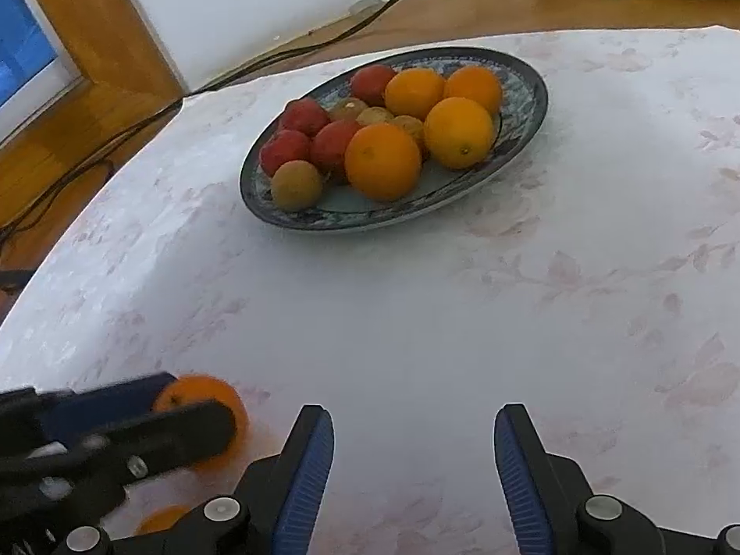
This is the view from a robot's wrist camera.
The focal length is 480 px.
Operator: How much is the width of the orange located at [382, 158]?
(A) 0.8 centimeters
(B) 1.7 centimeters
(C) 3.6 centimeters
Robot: (C) 3.6 centimeters
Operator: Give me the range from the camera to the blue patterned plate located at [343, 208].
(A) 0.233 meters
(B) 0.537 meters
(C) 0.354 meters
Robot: (A) 0.233 meters
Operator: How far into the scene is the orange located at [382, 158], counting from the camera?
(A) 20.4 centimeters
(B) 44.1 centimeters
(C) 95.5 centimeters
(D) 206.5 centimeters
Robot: (A) 20.4 centimeters
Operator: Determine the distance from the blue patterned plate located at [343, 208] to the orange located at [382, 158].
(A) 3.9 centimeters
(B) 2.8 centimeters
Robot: (A) 3.9 centimeters
